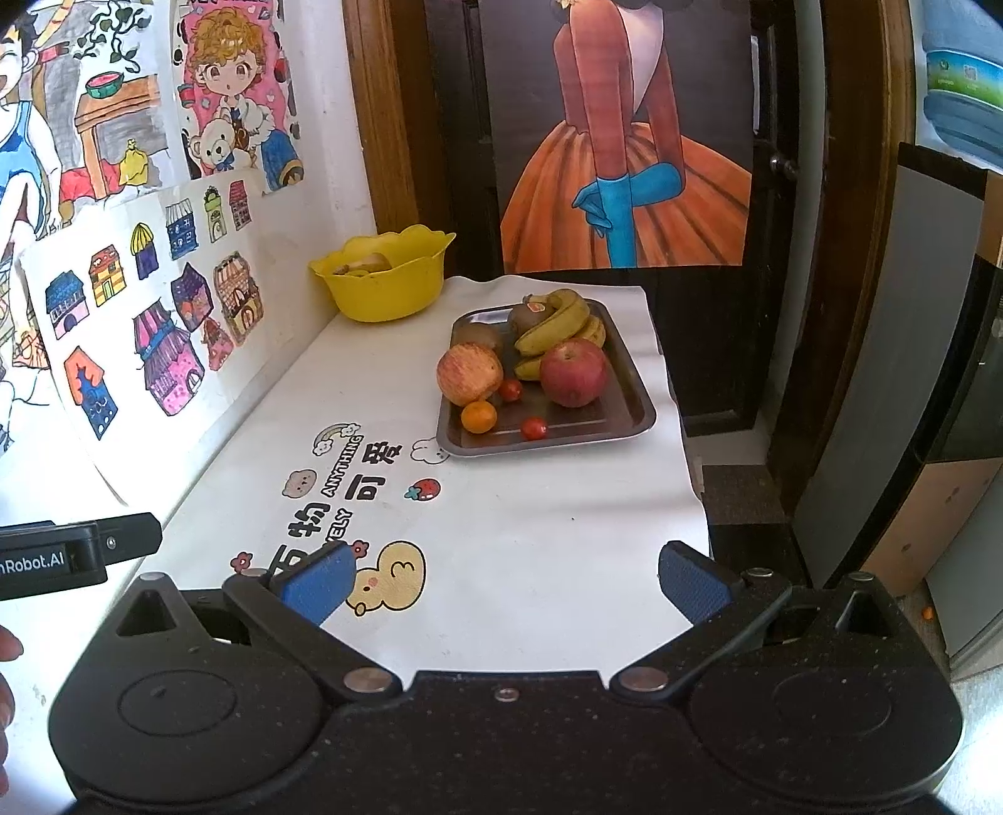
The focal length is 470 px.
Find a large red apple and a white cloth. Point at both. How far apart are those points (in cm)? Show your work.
Large red apple: pixel (572, 369), depth ≈ 42.8 cm
White cloth: pixel (541, 547), depth ≈ 33.5 cm
Difference in the image plane ≈ 14.7 cm
Depth difference = 42.8 − 33.5 = 9.3 cm
Straight-line distance = √(difference in the image plane² + depth difference²) = √(14.7² + 9.3²) = 17.4 cm
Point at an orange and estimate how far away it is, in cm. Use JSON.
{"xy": [478, 417], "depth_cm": 43.5}
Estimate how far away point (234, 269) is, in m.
0.464
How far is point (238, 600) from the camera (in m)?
0.072
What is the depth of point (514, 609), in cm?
29.7
